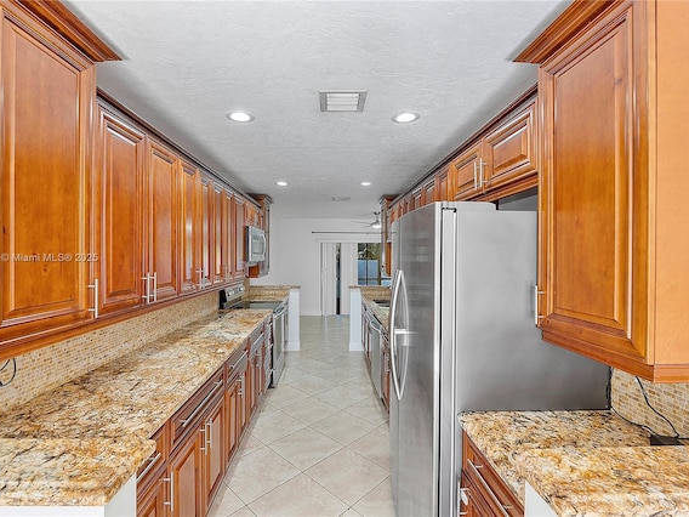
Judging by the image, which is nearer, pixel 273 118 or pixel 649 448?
pixel 649 448

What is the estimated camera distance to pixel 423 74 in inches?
64.0

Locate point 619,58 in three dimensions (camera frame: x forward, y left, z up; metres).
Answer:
(1.09, -0.78, 0.57)

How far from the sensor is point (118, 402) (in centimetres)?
154

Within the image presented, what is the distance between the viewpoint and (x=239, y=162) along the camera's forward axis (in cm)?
319

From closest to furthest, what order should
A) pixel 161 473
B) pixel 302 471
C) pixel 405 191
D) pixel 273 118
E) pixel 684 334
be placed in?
pixel 684 334 → pixel 161 473 → pixel 273 118 → pixel 302 471 → pixel 405 191

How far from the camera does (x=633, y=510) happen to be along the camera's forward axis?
88 cm

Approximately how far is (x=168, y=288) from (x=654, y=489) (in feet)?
7.38

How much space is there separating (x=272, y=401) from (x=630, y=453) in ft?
11.1

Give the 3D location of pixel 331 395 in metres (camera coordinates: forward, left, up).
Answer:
(4.15, 0.15, -1.52)

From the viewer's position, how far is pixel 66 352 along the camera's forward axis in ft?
5.73

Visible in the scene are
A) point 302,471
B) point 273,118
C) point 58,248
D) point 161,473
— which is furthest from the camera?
point 302,471

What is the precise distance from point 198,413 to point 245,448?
1.27 m

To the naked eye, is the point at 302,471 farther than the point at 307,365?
No

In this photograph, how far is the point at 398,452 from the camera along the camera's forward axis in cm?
216

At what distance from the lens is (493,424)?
4.76ft

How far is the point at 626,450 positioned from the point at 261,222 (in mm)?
4758

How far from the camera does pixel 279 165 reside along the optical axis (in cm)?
331

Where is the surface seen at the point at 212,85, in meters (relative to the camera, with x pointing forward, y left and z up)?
(1.71, 0.61, 0.80)

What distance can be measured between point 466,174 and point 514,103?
0.65 metres

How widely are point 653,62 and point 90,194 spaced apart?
6.04 ft

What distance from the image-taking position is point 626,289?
106cm
